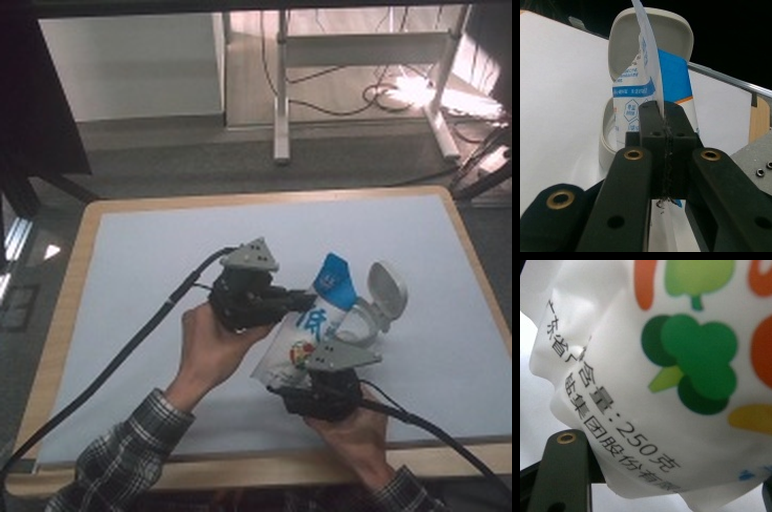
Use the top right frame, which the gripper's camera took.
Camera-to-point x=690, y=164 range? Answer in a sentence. I'd say 7.9 centimetres.
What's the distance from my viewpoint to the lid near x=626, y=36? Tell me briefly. 19.7 centimetres from the camera.
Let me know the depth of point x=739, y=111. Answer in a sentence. The camera is 40.8 centimetres from point x=739, y=111.
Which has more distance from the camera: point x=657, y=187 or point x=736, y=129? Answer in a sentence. Point x=736, y=129 sits farther back.
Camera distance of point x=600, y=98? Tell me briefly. 36.3 centimetres from the camera.
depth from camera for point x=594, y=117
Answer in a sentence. Point x=594, y=117 sits about 33.7 centimetres away.
